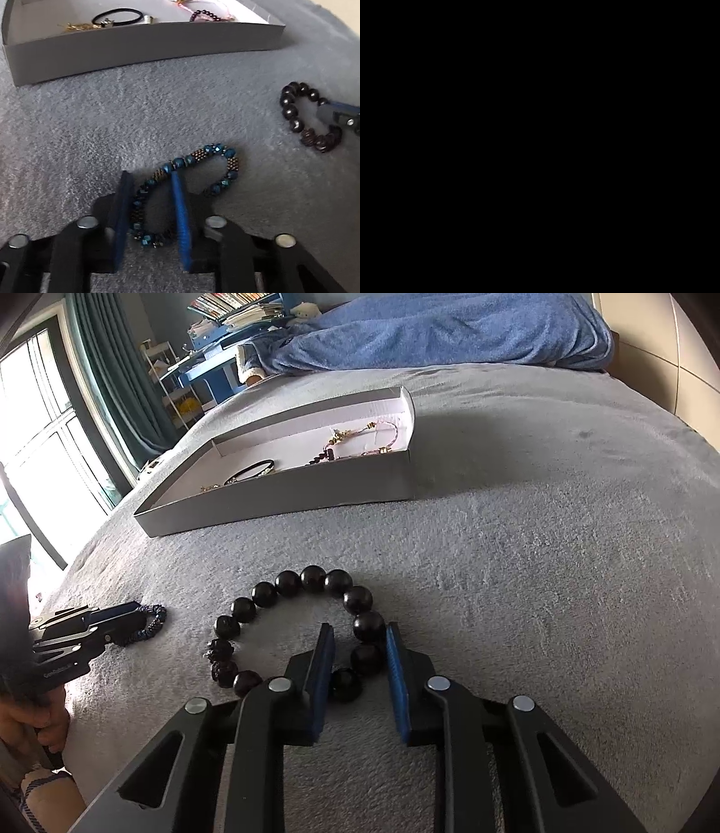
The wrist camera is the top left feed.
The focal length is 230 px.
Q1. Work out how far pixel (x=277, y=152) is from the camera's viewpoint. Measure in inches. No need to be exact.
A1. 6

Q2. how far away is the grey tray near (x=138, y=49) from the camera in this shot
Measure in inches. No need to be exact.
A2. 6

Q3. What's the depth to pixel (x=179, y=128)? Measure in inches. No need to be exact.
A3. 6

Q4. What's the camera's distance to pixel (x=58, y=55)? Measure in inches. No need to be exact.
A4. 5

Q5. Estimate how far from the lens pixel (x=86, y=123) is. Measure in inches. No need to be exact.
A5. 5

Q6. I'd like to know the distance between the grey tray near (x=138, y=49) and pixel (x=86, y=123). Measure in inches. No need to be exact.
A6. 3

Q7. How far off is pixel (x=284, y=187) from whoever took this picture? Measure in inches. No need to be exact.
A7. 5

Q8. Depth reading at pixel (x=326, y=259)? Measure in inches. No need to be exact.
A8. 4

